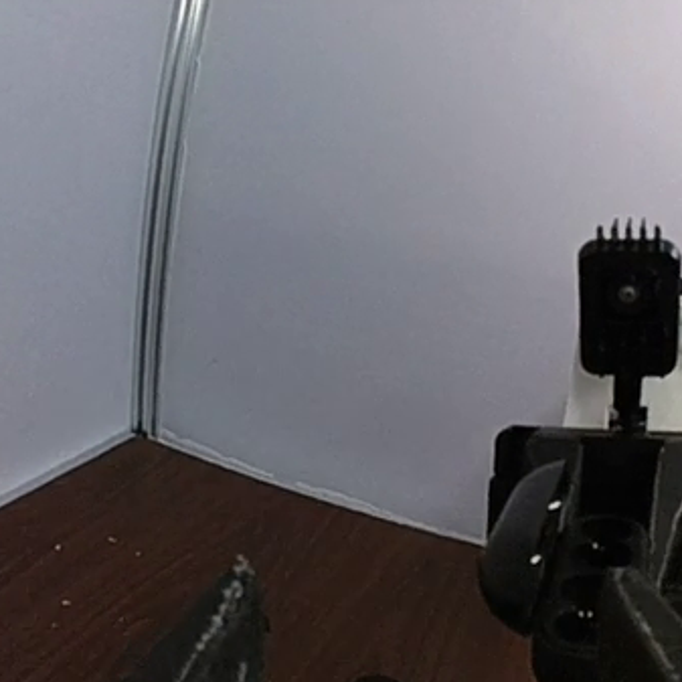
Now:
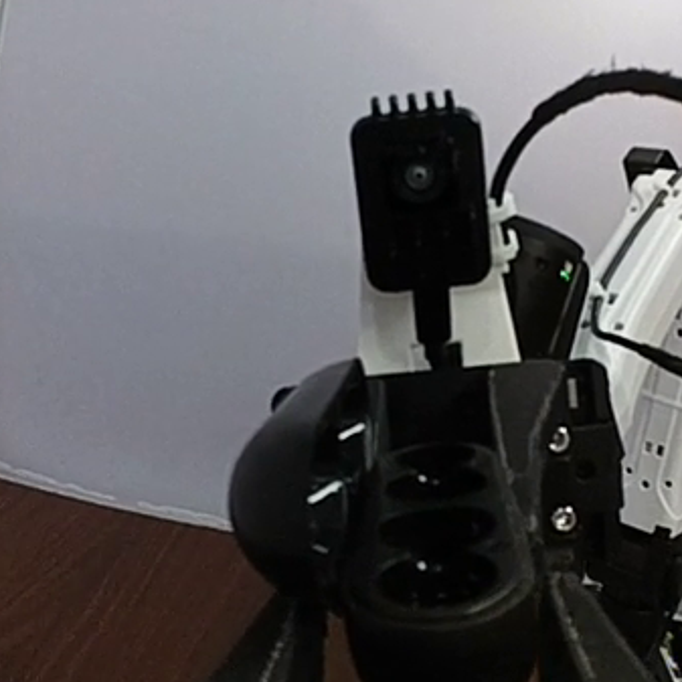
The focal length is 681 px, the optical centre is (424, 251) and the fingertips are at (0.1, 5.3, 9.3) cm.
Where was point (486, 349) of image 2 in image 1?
[665, 418]
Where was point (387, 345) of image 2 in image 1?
[588, 405]
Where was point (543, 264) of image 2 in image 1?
out of view
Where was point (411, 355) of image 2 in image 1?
[607, 414]
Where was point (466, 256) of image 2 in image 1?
[657, 356]
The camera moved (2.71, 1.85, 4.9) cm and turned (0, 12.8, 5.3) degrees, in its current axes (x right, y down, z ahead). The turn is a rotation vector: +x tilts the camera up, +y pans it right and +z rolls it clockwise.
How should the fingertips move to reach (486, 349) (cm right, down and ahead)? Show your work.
In image 1: (665, 418)
Lens distortion: too large to triangulate
Depth ≈ 20.0 cm
Right of the camera = (x - centre x) · depth / focal length = (486 - 424) · 20.0 / 681 = 1.8 cm
Down from the camera = (y - centre y) · depth / focal length = (349 - 251) · 20.0 / 681 = 2.9 cm
Offset = (right, down, depth) - fingertips = (1.8, 2.9, 20.0) - (0.1, 5.3, 9.3) = (1.7, -2.4, 10.7) cm
Between the fingers? no
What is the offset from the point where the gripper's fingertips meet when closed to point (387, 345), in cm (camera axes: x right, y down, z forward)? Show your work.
In image 1: (588, 405)
Lens distortion: too large to triangulate
Depth ≈ 19.8 cm
Right of the camera = (x - centre x) · depth / focal length = (387 - 424) · 19.8 / 681 = -1.1 cm
Down from the camera = (y - centre y) · depth / focal length = (345 - 251) · 19.8 / 681 = 2.7 cm
Offset = (right, down, depth) - fingertips = (-1.1, 2.7, 19.8) - (0.1, 5.3, 9.3) = (-1.2, -2.6, 10.5) cm
Between the fingers? no
